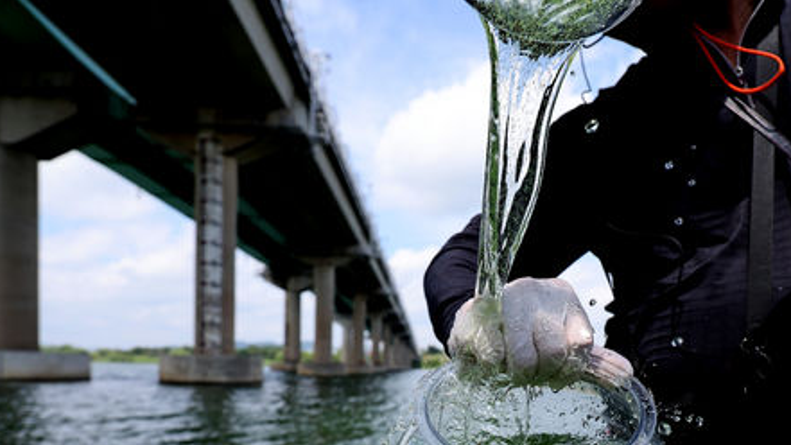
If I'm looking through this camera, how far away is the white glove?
~47.2cm
